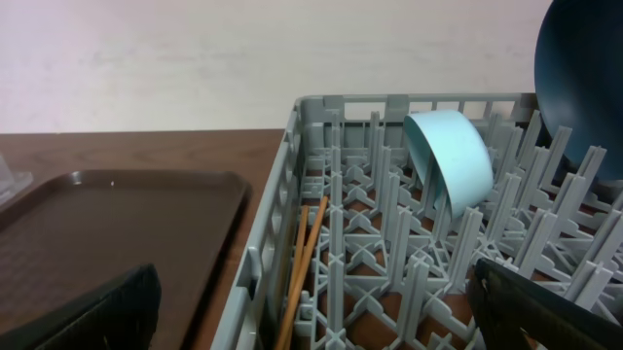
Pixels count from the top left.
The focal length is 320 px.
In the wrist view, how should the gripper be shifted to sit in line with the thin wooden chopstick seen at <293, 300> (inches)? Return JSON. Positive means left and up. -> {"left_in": 0.5, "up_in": -5.0}
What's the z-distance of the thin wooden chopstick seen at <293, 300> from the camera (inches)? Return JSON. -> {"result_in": 10.0}
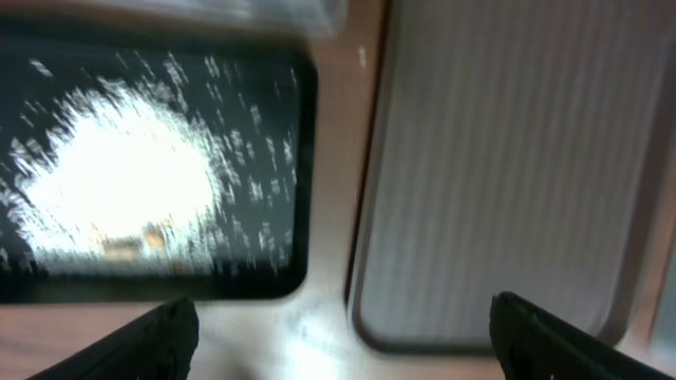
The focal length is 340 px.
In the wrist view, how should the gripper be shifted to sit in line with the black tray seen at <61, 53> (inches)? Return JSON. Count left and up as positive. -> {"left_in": 7.8, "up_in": 2.1}
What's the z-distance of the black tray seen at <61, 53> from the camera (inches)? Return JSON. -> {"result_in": 9.5}
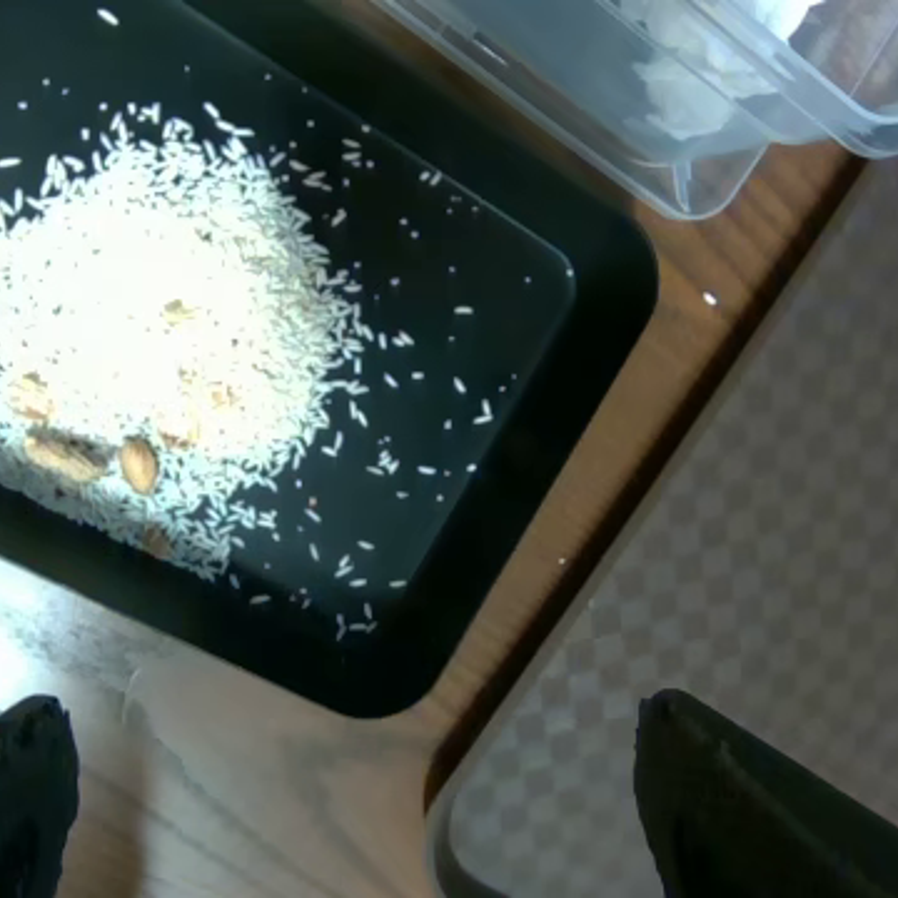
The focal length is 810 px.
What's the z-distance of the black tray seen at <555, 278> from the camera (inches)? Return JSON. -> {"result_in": 11.6}
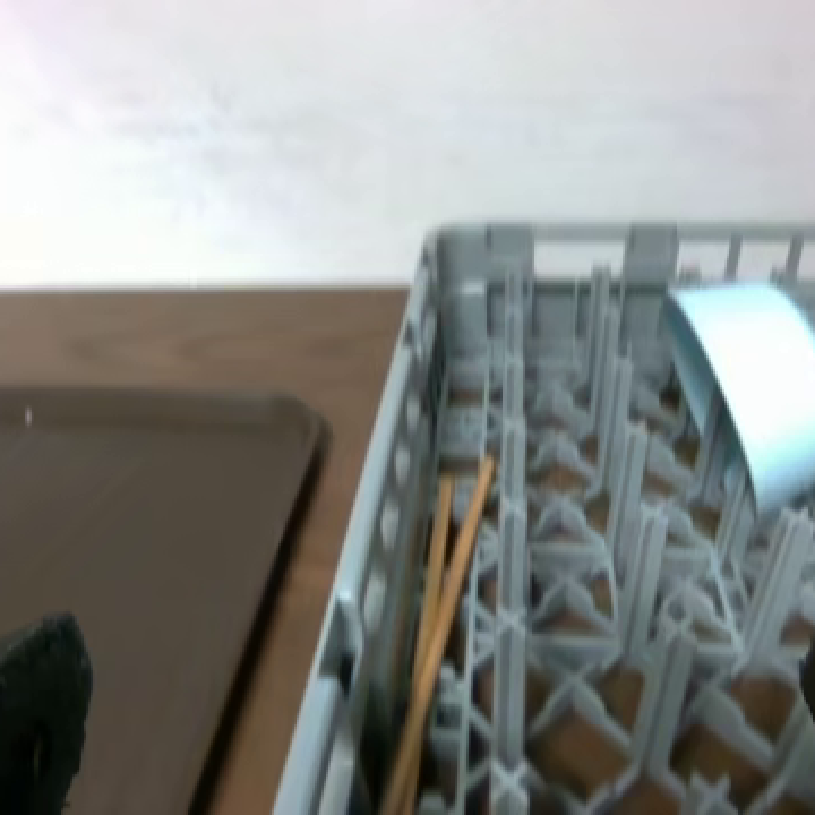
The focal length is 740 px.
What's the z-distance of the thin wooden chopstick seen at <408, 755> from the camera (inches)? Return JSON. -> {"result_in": 10.6}
